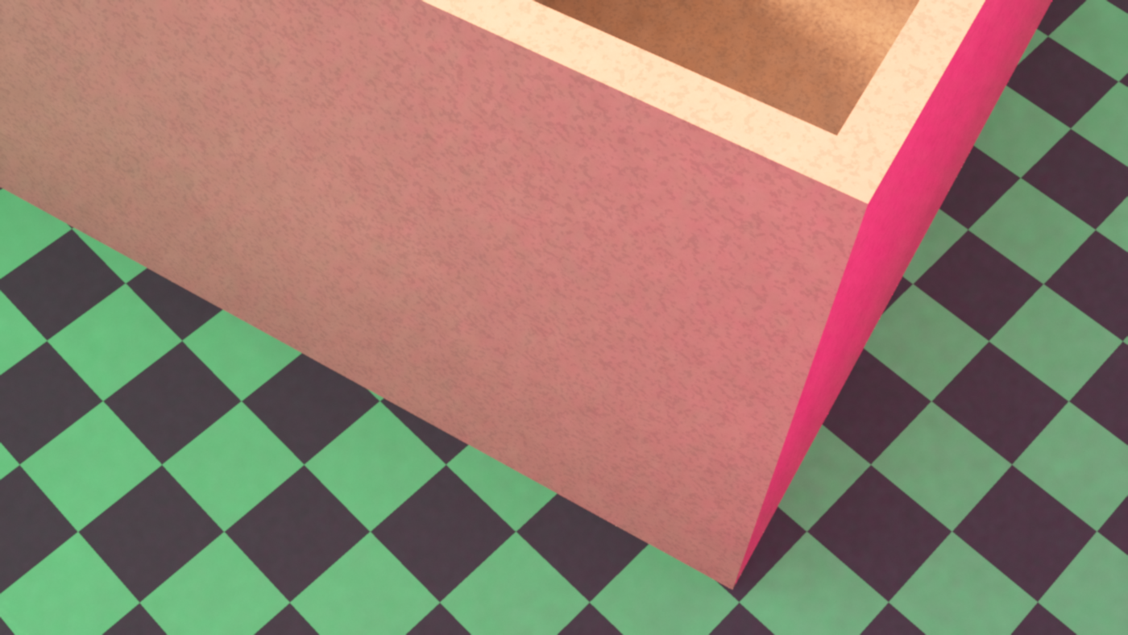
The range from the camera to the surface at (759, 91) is 16.4 inches.
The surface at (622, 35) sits 16.9 inches from the camera.
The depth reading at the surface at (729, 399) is 10.3 inches.
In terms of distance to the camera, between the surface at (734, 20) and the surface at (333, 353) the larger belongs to the surface at (734, 20).
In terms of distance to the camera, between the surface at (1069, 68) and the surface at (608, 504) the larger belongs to the surface at (1069, 68).
